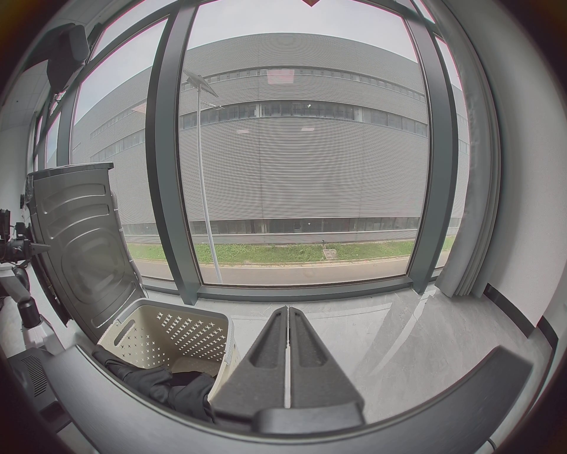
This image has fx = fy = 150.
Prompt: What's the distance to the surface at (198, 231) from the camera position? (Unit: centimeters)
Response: 78.8 centimeters or so.

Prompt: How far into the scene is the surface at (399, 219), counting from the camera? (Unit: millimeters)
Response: 774 millimeters or so.

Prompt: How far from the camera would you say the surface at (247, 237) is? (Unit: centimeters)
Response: Somewhere near 80.0 centimeters.

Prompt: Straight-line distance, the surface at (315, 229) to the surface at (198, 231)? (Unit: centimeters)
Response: roughly 64.2 centimeters

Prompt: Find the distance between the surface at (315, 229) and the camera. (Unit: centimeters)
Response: Roughly 79.0 centimeters.

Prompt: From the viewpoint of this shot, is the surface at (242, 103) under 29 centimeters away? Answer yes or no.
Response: no

